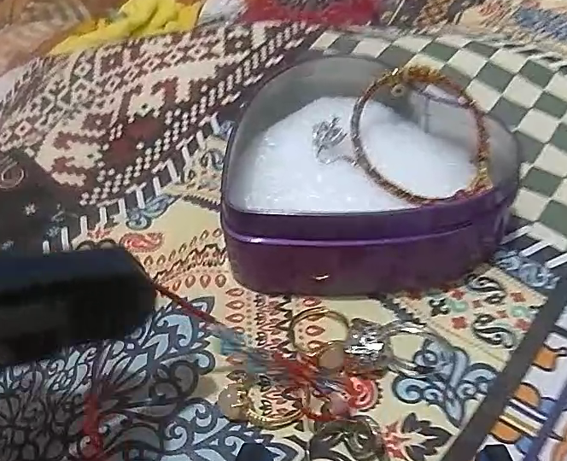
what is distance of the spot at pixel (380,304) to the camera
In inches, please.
~6.5 inches.
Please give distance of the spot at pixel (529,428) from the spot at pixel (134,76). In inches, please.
~10.7 inches.
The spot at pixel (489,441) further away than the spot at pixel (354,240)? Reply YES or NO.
NO.
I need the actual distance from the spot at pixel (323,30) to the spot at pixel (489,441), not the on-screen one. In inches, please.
~9.1 inches.
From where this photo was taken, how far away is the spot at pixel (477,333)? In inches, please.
~6.1 inches.
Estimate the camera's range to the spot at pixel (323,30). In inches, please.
~11.0 inches.
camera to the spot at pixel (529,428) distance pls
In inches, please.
~5.1 inches.
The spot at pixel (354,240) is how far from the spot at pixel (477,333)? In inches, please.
~1.9 inches.
